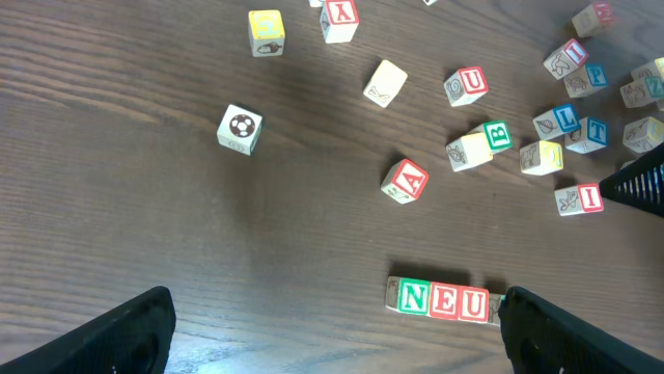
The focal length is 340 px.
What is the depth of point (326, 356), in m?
0.296
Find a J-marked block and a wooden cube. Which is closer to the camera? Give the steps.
J-marked block: pixel (266, 24), depth ~ 31.1 cm
Wooden cube: pixel (467, 84), depth ~ 35.6 cm
Depths: 31.1 < 35.6
Closer: J-marked block
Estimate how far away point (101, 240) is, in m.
0.274
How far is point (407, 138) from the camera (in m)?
0.360
